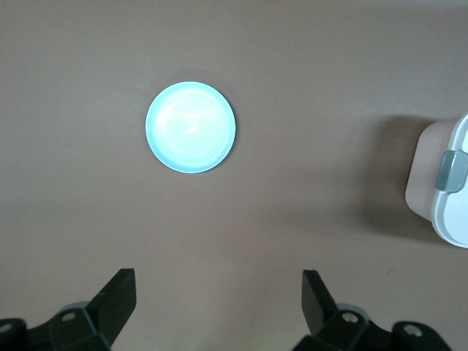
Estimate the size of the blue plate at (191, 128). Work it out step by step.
Real size ≈ 18.6 cm
Edge pixels: (190, 81), (190, 172)
Size in the image = 172 − 81 = 91 px
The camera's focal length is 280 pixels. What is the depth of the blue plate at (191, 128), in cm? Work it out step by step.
Depth = focal length × real size / size in the image = 280 × 18.6 / 91 = 57.2 cm
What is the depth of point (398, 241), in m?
0.618
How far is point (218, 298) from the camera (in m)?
0.655
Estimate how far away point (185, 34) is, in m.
0.569
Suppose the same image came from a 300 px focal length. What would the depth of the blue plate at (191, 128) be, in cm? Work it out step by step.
Depth = focal length × real size / size in the image = 300 × 18.6 / 91 = 61.3 cm
